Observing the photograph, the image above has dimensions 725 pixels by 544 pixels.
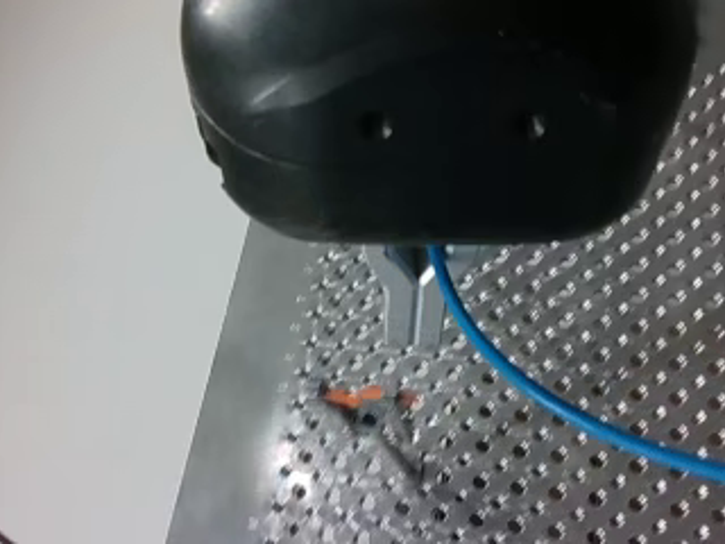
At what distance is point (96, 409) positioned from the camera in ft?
1.478

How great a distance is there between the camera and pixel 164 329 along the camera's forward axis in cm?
46.9

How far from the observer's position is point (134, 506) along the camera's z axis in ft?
1.359

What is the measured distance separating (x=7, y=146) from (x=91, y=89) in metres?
0.083

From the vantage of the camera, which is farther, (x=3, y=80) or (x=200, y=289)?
(x=3, y=80)

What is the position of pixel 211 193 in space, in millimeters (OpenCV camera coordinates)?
(-112, -58, 512)

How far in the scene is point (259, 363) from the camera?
436mm

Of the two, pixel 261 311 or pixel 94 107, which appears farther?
pixel 94 107

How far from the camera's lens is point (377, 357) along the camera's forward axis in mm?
424

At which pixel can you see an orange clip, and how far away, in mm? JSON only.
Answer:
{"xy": [365, 395], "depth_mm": 414}

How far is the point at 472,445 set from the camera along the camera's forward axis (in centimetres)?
38.9

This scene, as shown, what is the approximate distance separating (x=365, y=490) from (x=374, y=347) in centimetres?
8.6

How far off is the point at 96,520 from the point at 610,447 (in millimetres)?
304

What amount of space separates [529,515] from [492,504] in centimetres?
2.0

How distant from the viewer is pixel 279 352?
438 millimetres

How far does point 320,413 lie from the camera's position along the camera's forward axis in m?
0.414

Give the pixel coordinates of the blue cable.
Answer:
(553,411)

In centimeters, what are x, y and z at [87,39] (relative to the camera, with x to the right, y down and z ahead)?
(-24.5, -20.6, 61.8)

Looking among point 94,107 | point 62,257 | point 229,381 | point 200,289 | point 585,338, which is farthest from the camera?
point 94,107
